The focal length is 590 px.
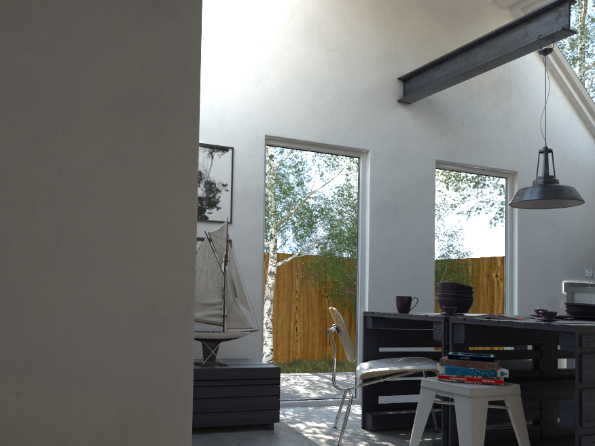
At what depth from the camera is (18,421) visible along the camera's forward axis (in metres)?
2.04

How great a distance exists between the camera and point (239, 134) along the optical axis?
15.1 ft

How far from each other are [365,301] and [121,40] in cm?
326

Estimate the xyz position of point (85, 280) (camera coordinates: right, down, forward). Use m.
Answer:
(-0.82, 0.22, 2.21)

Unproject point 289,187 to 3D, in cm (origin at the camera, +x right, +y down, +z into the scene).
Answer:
(-7, -29, 486)

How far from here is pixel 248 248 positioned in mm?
4531

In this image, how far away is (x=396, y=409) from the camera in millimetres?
4135

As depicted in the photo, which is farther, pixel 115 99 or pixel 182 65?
pixel 182 65

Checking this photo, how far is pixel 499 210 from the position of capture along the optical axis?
19.4 feet

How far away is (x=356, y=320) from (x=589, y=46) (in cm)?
341

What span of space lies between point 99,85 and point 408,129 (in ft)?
11.6

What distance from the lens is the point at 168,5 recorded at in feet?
8.19

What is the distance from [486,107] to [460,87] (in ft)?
1.10

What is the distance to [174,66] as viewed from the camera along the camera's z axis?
97.8 inches

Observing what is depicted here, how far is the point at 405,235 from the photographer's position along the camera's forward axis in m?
5.27

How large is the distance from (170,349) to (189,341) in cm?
9

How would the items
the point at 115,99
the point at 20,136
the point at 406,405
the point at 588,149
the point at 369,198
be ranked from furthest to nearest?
the point at 588,149, the point at 369,198, the point at 406,405, the point at 115,99, the point at 20,136

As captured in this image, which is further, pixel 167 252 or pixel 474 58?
pixel 474 58

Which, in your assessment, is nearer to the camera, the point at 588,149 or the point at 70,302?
the point at 70,302

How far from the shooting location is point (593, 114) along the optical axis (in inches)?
253

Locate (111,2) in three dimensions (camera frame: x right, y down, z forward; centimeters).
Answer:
(-74, -88, 238)

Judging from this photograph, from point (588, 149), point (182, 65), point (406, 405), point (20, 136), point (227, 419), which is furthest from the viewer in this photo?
point (588, 149)

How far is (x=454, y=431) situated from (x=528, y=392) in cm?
49
